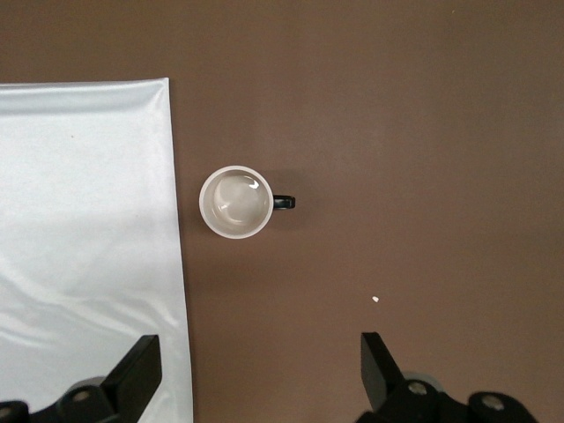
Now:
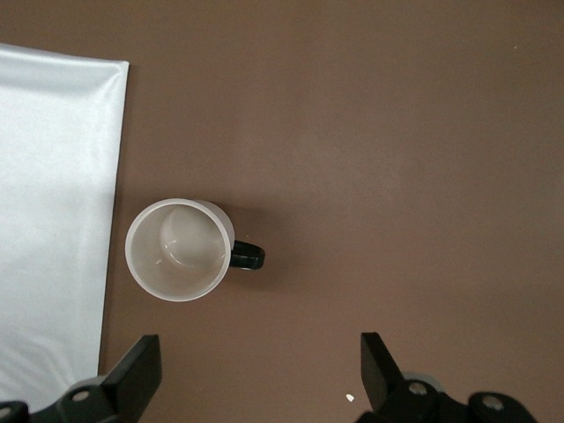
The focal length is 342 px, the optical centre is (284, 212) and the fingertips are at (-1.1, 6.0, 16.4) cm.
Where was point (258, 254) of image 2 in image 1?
[290, 198]
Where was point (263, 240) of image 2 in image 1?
[290, 191]
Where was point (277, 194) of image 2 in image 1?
[294, 155]
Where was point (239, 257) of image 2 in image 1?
[278, 202]
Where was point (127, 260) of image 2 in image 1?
[203, 214]
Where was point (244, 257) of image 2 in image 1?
[281, 201]
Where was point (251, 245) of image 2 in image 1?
[283, 195]
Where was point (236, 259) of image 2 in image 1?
[276, 203]
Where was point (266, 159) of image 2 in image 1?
[282, 131]
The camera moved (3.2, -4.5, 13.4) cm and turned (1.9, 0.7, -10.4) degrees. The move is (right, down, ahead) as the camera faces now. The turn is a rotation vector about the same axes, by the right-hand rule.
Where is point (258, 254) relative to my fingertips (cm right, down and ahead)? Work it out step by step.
Match in image 1: (290, 198)
Lens distortion: small
Corrected for the turn = (290, 198) rotated by (-1.9, -0.7, 10.4) degrees = (287, 210)
Shift in y = 210 − 254 = -44 px
Pixels from centre = 210 − 212 = -2 px
Depth = (focal length × move down − pixels from centre × move ahead) / shift = (342 × (-4.5) − (-2) × 13.4) / (-44) = (-1539 − (-26.8)) / (-44) = -1512.2 / (-44) = 34.4 cm
Right of the camera = (x − centre x) × depth / focal length = (258 − 284) × 34.4 / 342 = -2.6 cm
Down from the camera = (y − centre y) × depth / focal length = (254 − 212) × 34.4 / 342 = 4.2 cm
Offset = (right, down, depth) − fingertips = (-2.6, 4.2, 34.4) − (-1.1, 6.0, 16.4) = (-1.5, -1.8, 18.0) cm
Between the fingers? no
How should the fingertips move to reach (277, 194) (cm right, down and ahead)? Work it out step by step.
Match in image 1: (294, 155)
Lens distortion: small
Corrected for the turn = (294, 155) rotated by (-1.9, -0.7, 10.4) degrees = (299, 169)
Shift in y = 169 − 194 = -25 px
Pixels from centre = 169 − 212 = -43 px
Depth = (focal length × move down − pixels from centre × move ahead) / shift = (342 × (-4.5) − (-43) × 13.4) / (-25) = (-1539 − (-576.2)) / (-25) = -962.8 / (-25) = 38.5 cm
Right of the camera = (x − centre x) × depth / focal length = (277 − 284) × 38.5 / 342 = -0.8 cm
Down from the camera = (y − centre y) × depth / focal length = (194 − 212) × 38.5 / 342 = -2.0 cm
Offset = (right, down, depth) − fingertips = (-0.8, -2.0, 38.5) − (-1.1, 6.0, 16.4) = (0.3, -8.0, 22.1) cm
Between the fingers? no
